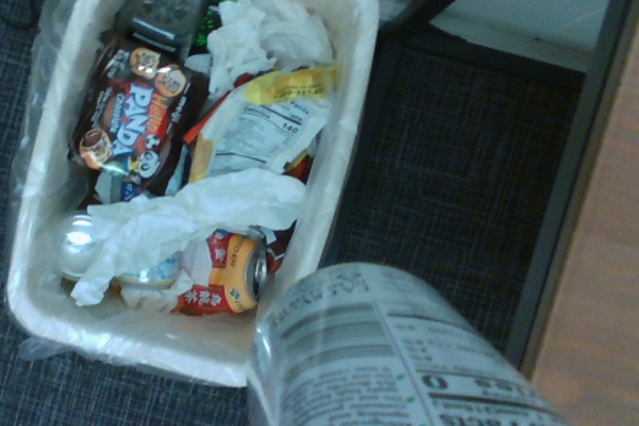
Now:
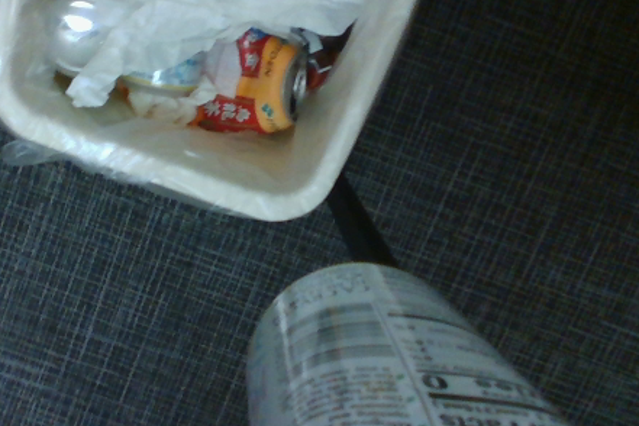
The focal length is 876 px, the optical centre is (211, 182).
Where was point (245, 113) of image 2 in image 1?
[217, 298]
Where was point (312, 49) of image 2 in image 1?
[268, 241]
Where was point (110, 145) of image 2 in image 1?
[106, 335]
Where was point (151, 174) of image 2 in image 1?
[140, 356]
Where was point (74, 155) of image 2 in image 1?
[78, 346]
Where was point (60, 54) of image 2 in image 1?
[65, 264]
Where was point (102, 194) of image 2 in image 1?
[105, 381]
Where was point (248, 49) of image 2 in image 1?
[217, 245]
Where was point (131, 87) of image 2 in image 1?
[123, 285]
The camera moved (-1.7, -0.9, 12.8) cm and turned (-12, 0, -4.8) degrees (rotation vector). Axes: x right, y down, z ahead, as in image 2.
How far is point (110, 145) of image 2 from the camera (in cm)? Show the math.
Match in image 1: (106, 335)
Lens distortion: small
With the camera's turn undone = (106, 335) rotated by (12, 0, 4.8) degrees = (103, 141)
Parallax in x = 103 − 110 = -7 px, too small to triangulate
Estimated depth ≈ 50.3 cm
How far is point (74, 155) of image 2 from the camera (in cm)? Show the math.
Match in image 1: (78, 346)
Lens distortion: small
With the camera's turn undone = (78, 346) rotated by (12, 0, 4.8) degrees = (75, 149)
Parallax in y = 149 − 155 = -6 px, too small to triangulate
Estimated depth ≈ 50.7 cm
